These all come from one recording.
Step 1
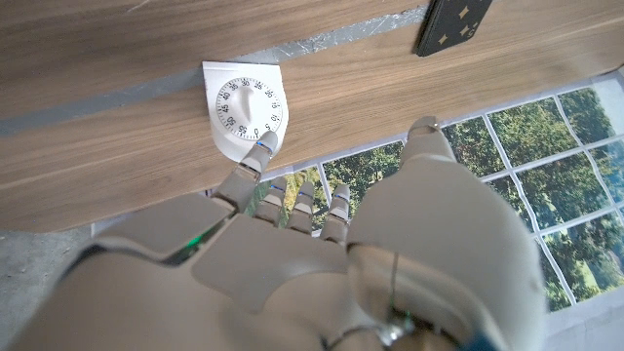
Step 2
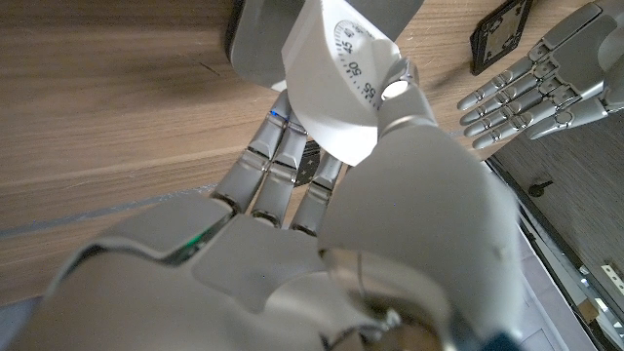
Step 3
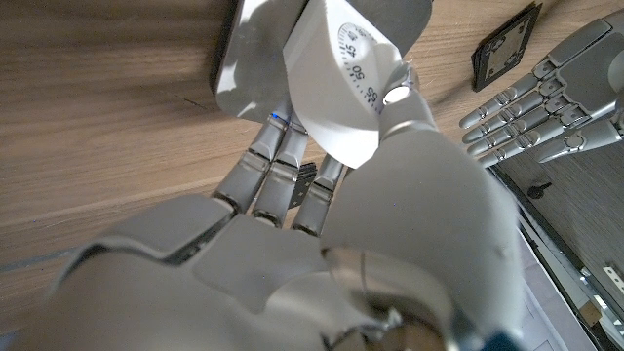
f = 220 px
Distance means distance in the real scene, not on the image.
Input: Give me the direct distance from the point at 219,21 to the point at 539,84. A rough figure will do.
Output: 37 cm.
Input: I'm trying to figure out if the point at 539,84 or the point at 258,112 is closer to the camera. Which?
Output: The point at 258,112.
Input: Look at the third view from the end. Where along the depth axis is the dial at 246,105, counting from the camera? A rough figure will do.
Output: 21 cm.
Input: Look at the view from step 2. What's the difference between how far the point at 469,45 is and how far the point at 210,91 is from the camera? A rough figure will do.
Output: 8 cm.
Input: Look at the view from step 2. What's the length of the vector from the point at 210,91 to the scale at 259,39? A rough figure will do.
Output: 9 cm.
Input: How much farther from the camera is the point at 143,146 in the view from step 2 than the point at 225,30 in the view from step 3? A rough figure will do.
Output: 10 cm.
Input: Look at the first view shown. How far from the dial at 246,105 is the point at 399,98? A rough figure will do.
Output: 27 cm.
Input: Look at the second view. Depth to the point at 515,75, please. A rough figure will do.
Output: 30 cm.
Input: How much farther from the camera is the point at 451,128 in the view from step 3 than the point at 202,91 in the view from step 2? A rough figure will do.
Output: 20 cm.
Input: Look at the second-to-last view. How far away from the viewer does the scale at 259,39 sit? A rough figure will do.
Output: 18 cm.
